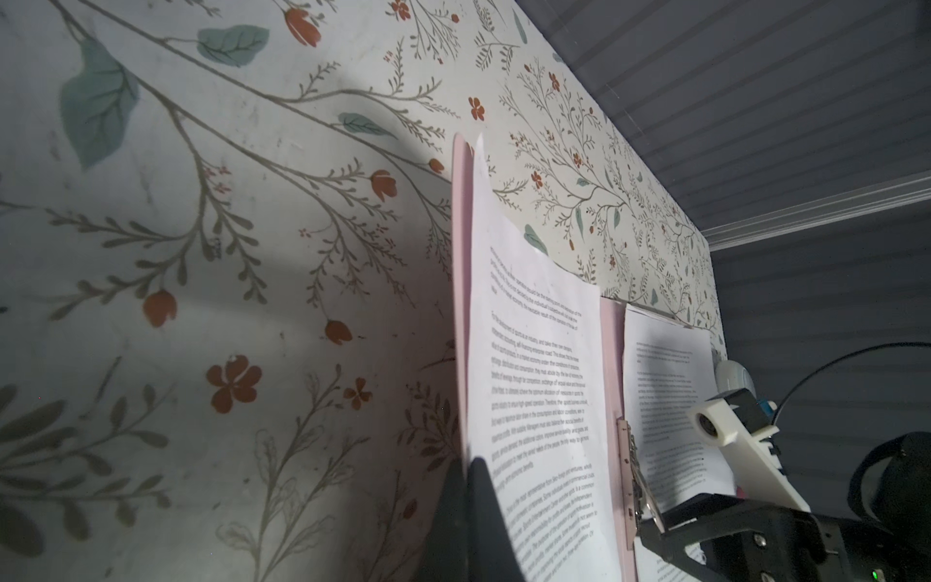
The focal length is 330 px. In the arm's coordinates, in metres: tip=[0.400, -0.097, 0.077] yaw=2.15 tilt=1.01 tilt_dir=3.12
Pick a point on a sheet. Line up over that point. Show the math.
Sheet: at (570, 536)
Spot straight below the gripper: (365, 456)
Offset right in the image ~ 0.124 m
Offset up in the image ~ -0.050 m
Image right, in the arm's axes = (cos(yaw), sin(yaw)) = (cos(2.15), sin(2.15)) = (-0.547, 0.837)
Image up, in the arm's axes = (-sin(yaw), cos(yaw)) = (-0.837, -0.547)
Move = offset right * image right + offset up * image up = 0.124 * (-0.547, 0.837) + (-0.050) * (-0.837, -0.547) = (-0.026, 0.131) m
Target = tip + move = (0.400, -0.097) + (-0.026, 0.131) = (0.374, 0.034) m
Distance to move = sqrt((-0.026)**2 + 0.131**2) = 0.134 m
Already lined up (within 0.02 m)? 0.134 >= 0.02, so no
